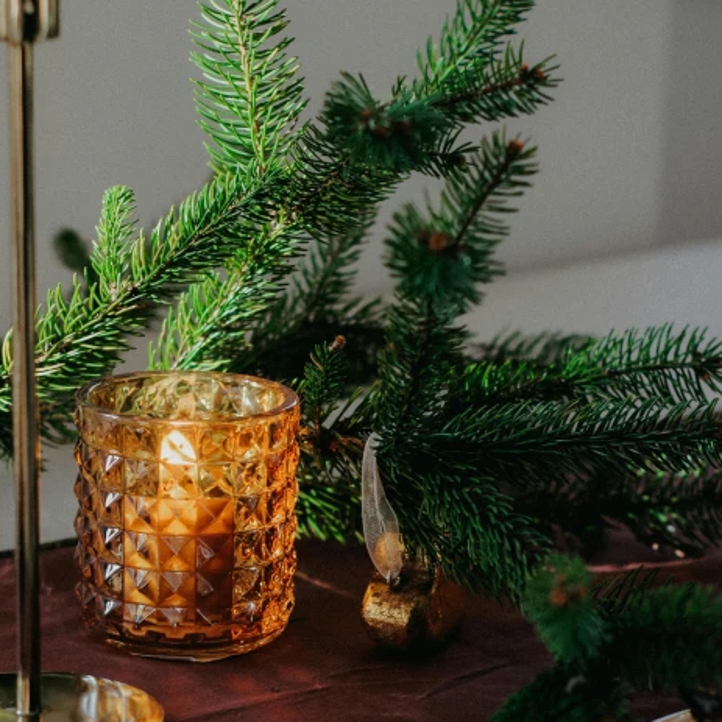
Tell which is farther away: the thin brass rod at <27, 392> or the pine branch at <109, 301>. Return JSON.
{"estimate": "pine branch"}
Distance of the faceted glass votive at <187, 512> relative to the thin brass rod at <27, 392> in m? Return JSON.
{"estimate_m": 0.084}
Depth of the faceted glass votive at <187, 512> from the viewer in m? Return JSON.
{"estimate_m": 0.666}
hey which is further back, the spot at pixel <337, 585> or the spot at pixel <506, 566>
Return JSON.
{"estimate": "spot at pixel <337, 585>"}
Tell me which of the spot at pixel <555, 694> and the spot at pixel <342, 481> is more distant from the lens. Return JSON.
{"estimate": "spot at pixel <342, 481>"}
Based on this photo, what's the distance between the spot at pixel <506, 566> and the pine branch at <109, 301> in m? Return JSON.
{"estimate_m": 0.179}
